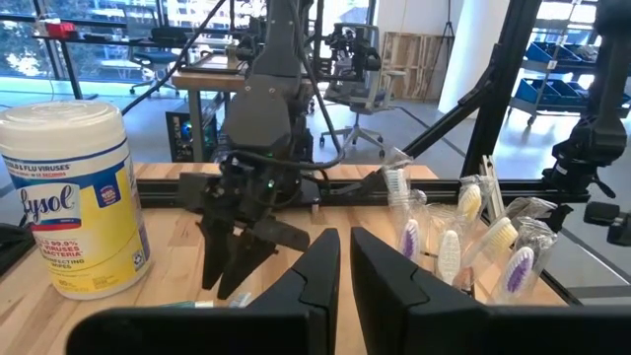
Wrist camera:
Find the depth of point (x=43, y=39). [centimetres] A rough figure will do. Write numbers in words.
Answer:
Three hundred fifty-three centimetres
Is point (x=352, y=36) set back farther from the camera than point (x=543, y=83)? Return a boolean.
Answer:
False
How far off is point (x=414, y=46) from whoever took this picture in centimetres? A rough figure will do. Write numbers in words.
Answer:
Four hundred seventy-three centimetres
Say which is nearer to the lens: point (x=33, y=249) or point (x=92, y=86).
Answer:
Point (x=33, y=249)
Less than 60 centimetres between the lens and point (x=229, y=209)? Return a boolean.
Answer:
True
